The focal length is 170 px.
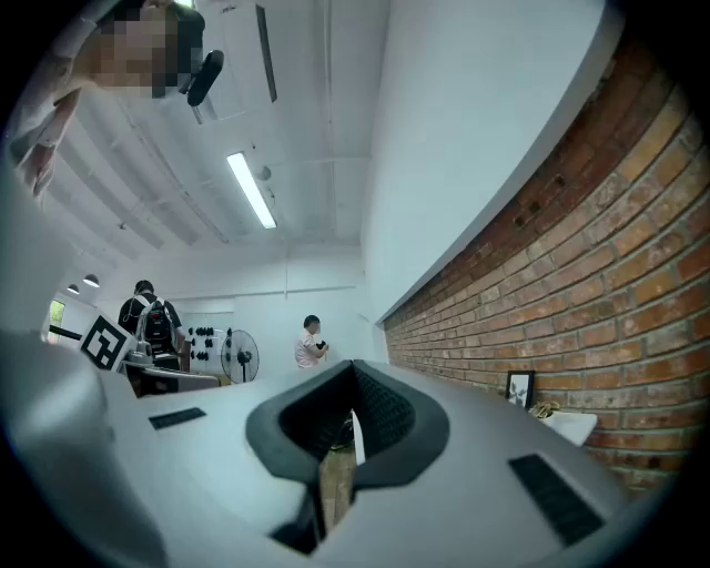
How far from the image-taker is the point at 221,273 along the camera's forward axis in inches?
113.79

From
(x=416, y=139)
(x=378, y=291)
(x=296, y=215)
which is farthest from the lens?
(x=296, y=215)

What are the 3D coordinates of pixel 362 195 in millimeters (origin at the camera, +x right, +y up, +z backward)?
(79, 1285, -2344)

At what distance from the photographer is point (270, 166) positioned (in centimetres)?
153.6

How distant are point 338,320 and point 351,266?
1017 millimetres

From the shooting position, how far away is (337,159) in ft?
5.492

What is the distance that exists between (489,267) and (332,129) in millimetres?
1994

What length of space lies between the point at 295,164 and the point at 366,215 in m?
1.184

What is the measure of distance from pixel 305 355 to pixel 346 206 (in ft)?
7.449

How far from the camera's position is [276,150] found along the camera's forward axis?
5.299ft

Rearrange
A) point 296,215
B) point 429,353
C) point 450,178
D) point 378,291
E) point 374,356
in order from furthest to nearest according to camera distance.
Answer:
point 296,215 > point 374,356 > point 378,291 > point 429,353 > point 450,178

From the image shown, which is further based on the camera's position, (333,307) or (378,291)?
(333,307)

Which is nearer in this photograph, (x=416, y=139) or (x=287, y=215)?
(x=416, y=139)

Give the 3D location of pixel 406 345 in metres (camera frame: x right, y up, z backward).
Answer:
(0.503, -0.653, -1.596)

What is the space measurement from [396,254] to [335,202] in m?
1.605

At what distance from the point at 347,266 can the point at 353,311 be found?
0.850 m

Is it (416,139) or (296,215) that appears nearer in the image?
(416,139)

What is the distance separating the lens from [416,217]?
2.987 ft

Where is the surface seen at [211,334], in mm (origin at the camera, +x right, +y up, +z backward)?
(-3160, -1155, -2858)

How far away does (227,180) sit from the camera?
186.3 cm

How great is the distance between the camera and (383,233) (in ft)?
5.335

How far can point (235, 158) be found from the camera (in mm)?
1306

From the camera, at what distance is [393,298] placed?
4.937ft
